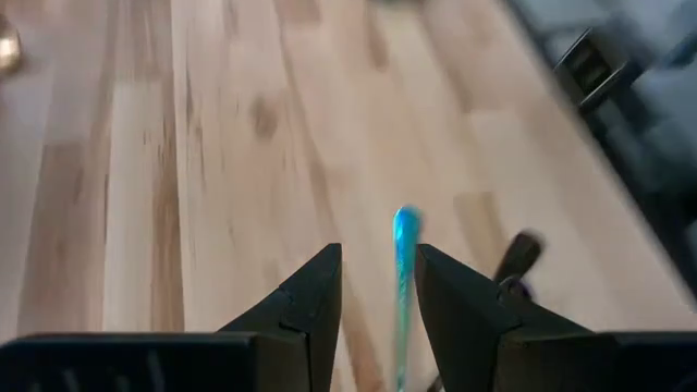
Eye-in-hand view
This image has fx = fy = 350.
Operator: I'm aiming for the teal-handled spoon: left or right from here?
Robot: Right
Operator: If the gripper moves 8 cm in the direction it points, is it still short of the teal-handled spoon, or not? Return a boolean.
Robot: True
